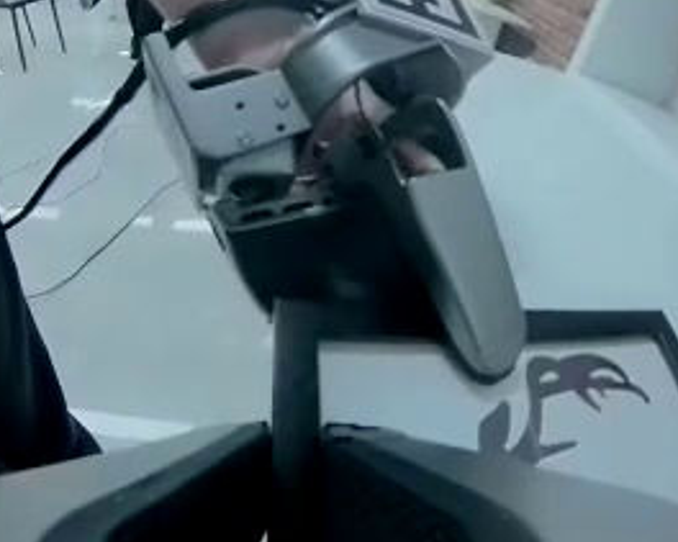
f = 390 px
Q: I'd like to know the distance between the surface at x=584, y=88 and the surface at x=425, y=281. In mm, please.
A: 585 millimeters
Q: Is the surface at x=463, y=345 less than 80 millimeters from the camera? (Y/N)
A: N
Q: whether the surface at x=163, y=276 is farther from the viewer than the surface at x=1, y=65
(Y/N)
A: N
